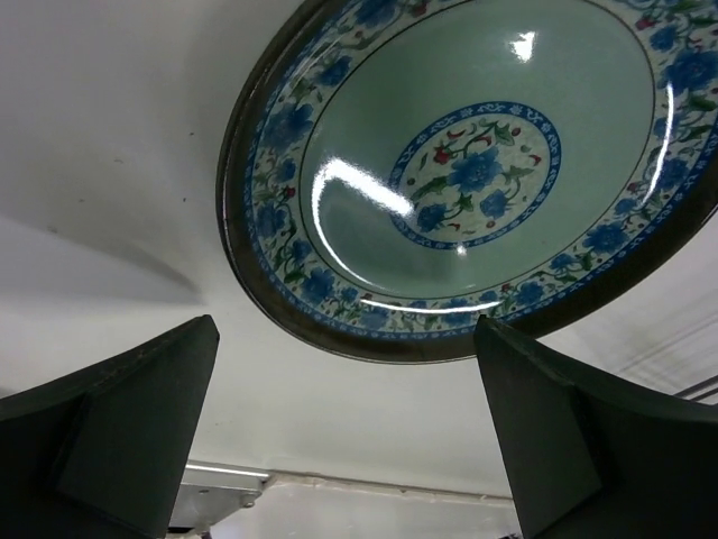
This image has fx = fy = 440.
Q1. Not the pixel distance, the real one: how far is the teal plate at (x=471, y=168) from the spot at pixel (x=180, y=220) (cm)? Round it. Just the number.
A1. 9

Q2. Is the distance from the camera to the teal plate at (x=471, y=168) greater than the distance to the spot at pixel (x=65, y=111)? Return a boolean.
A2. true

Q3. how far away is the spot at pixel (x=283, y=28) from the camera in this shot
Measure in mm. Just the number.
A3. 86

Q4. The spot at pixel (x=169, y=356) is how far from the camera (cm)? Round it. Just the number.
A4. 11

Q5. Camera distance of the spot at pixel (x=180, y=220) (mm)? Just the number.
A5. 127

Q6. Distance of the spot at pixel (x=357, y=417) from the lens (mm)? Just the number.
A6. 244

